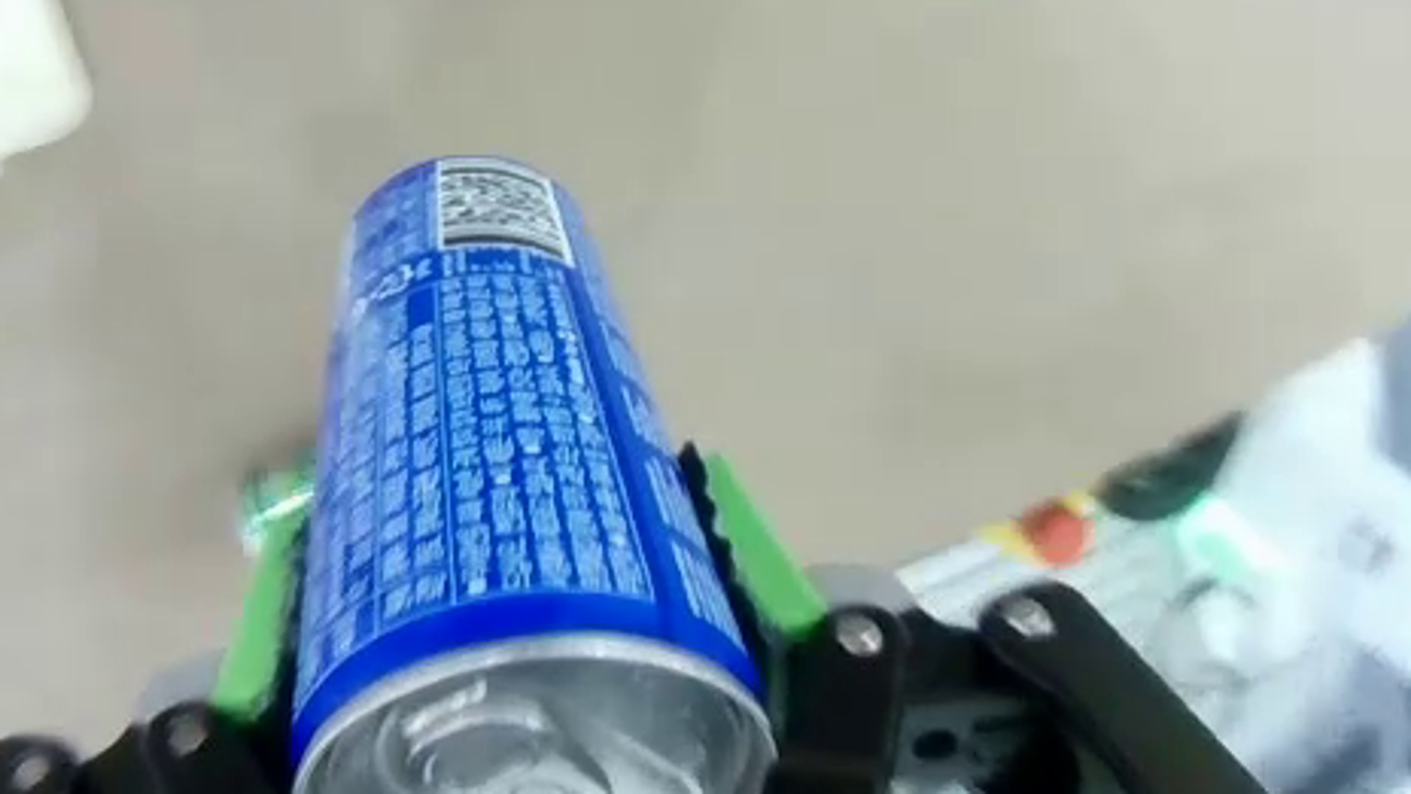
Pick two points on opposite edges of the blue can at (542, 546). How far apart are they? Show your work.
Actual size ≈ 4.3 cm
Edge pixels: (308, 546), (710, 546)
Size in pixels = 710 - 308 = 402 px
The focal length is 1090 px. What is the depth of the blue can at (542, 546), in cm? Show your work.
Distance = focal length × actual size / size in pixels = 1090 × 4.3 / 402 = 11.7 cm
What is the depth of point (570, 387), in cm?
13.1
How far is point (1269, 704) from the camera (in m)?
0.789
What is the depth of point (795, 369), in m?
0.504
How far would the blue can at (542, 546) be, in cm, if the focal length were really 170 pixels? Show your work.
Distance = focal length × actual size / size in pixels = 170 × 4.3 / 402 = 1.8 cm
